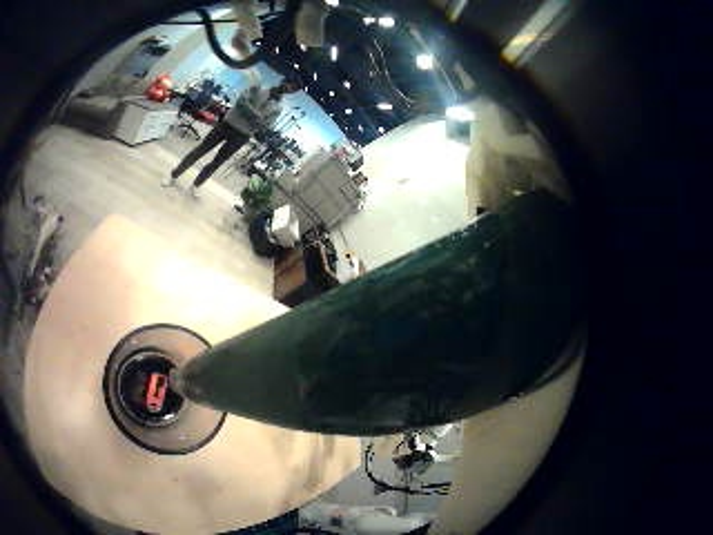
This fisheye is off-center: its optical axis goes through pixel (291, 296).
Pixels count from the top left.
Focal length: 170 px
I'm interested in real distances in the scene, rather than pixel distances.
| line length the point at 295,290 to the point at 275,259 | 0.82 metres. |
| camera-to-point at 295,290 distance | 1.65 metres. |
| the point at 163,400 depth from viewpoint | 0.20 metres. |
